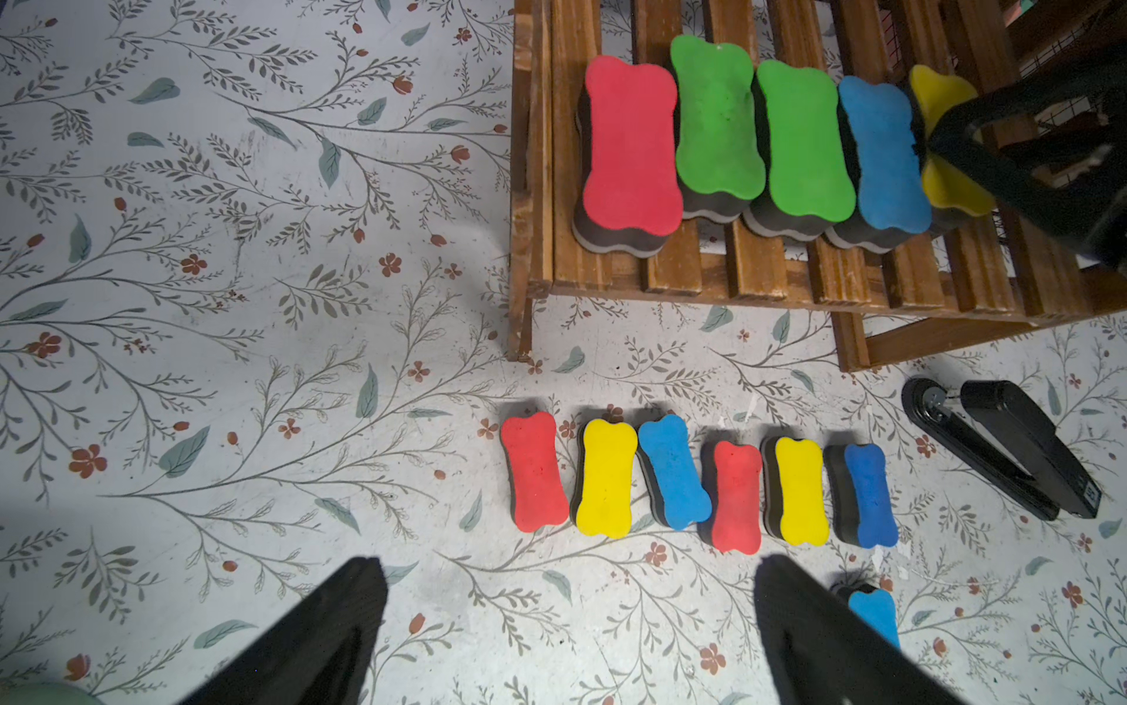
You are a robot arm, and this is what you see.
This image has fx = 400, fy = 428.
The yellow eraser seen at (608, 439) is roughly 3.3 cm across.
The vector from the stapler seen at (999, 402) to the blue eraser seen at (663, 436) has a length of 24.8 cm.
